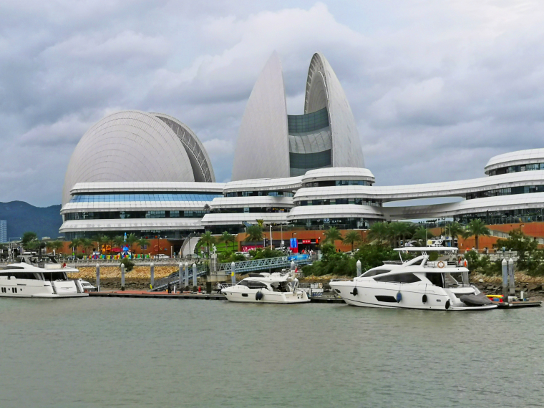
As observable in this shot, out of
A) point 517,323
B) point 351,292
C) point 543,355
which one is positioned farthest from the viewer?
point 351,292

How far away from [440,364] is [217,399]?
13.2 metres

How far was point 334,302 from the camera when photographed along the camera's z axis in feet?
245

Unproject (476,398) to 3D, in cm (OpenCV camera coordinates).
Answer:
(903, 859, 3519)

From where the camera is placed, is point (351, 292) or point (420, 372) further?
point (351, 292)

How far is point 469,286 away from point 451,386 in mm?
29714

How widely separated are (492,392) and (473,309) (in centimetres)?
2858

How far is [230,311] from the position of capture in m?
70.8

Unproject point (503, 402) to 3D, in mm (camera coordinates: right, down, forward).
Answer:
(9974, 8557, 34321)

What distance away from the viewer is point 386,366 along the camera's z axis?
42265 mm

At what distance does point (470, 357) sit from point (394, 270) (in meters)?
22.3

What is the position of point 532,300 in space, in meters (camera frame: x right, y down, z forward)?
(23.59, 8.71, 71.87)

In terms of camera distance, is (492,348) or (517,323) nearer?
(492,348)

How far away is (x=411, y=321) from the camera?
5827 centimetres

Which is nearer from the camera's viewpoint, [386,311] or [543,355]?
[543,355]

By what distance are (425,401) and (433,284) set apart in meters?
30.5

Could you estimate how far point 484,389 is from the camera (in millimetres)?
36727

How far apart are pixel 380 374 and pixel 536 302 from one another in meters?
31.3

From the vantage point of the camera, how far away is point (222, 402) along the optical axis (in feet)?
116

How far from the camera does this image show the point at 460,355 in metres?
45.0

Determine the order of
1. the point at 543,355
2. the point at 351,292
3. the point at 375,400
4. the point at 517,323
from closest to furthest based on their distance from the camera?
the point at 375,400 < the point at 543,355 < the point at 517,323 < the point at 351,292

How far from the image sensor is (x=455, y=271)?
64739 mm

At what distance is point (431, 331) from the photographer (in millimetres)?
53520
